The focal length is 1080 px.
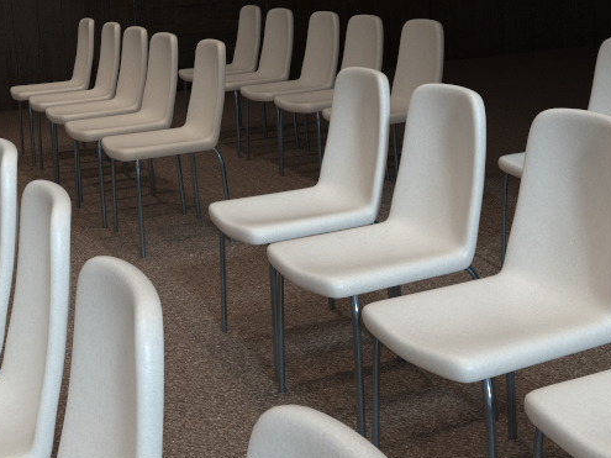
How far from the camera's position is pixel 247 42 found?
7659 mm

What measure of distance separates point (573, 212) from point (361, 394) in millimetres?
718

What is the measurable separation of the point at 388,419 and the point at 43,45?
23.7ft

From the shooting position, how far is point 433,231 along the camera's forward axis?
312 cm

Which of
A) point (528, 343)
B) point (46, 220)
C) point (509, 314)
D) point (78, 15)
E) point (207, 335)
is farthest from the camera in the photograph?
point (78, 15)

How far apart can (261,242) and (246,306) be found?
817mm

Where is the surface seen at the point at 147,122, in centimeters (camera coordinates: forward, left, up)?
(552, 80, 54)

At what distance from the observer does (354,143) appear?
3673 millimetres

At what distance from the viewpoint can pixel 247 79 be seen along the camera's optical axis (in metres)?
7.04

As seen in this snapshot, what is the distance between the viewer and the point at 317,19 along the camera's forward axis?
6.55 meters

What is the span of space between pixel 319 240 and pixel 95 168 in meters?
3.89

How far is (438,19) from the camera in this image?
11.1m

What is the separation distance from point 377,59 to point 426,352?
3731mm

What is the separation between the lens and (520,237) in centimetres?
270

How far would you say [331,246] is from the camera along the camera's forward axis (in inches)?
123

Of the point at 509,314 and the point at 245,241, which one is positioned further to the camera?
the point at 245,241

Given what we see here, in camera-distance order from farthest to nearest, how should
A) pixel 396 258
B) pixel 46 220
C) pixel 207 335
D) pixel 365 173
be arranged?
pixel 207 335
pixel 365 173
pixel 396 258
pixel 46 220

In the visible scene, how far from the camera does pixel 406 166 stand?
3238 millimetres

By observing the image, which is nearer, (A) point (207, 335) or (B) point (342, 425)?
(B) point (342, 425)

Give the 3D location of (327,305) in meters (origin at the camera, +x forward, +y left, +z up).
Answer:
(4.03, -0.08, -0.28)

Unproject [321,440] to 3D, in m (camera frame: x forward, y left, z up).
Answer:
(0.99, -0.01, -0.19)

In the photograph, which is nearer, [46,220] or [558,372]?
[46,220]

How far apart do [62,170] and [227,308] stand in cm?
302
